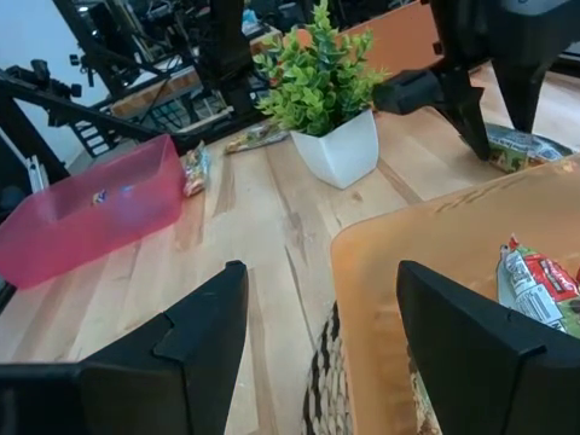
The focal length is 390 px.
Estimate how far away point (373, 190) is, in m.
0.393
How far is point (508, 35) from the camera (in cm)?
25.8
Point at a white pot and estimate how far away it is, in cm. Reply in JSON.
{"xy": [340, 155], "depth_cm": 39.0}
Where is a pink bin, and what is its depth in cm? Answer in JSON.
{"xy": [111, 204], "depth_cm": 47.1}
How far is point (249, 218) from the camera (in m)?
0.441
